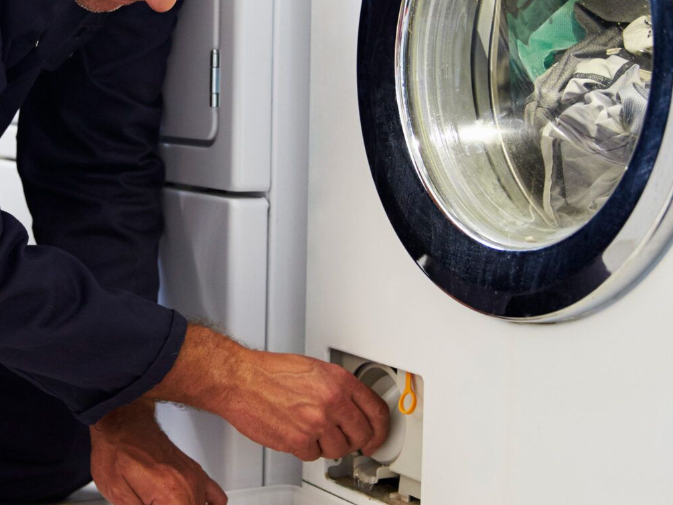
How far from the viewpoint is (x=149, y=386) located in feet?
4.13

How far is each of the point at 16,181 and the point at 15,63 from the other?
66 centimetres

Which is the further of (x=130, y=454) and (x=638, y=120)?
(x=130, y=454)

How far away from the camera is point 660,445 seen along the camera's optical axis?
43.0 inches

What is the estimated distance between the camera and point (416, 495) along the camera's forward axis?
1392mm

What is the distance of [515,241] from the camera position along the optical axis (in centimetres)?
122

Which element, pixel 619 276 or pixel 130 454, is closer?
pixel 619 276

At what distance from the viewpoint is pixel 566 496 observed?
117cm

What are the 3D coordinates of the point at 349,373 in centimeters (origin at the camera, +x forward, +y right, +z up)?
(137, 1, -12)

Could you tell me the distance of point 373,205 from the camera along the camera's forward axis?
1342 millimetres

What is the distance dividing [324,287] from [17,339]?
0.35 m

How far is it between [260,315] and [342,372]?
5.8 inches

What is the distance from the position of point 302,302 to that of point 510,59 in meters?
0.37

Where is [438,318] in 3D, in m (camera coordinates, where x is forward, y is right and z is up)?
(1.28, 0.09, -0.06)

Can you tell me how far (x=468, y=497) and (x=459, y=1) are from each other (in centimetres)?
46

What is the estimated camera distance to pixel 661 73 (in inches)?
40.7

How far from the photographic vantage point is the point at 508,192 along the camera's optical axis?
1.29 m

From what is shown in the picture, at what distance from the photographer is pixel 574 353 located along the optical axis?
1148mm

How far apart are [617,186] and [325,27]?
1.40 feet

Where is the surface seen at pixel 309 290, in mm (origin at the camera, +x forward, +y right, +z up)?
(1456, -30, -40)
